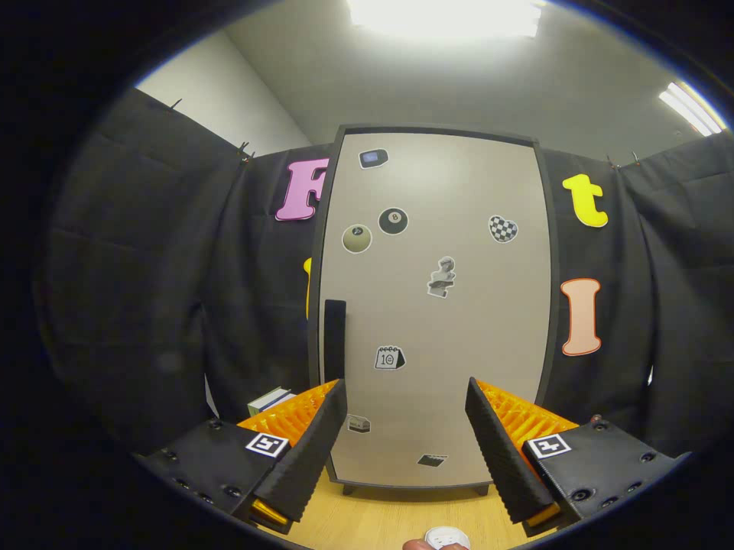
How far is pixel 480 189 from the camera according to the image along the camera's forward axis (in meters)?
0.35

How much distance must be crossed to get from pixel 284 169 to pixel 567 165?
1319 mm

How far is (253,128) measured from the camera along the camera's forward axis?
1193mm

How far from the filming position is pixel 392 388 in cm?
34.4

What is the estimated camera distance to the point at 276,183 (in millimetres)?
1029

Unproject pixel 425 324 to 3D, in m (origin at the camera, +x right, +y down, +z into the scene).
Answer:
(0.082, 0.081, 0.343)

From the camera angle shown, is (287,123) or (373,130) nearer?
(373,130)

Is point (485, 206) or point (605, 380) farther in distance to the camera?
point (605, 380)

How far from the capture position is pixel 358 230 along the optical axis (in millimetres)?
374

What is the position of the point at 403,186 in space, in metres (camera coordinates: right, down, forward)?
(0.052, -0.160, 0.371)

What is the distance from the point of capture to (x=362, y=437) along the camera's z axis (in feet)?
1.15

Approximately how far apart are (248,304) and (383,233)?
75.7cm

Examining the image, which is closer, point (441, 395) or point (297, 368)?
point (441, 395)

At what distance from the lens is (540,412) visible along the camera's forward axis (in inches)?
3.02

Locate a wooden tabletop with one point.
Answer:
(377,523)

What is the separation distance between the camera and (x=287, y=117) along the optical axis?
1417mm

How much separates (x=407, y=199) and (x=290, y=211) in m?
0.74

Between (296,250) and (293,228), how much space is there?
113 mm

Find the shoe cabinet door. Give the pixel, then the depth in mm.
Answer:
(439, 305), 342 mm
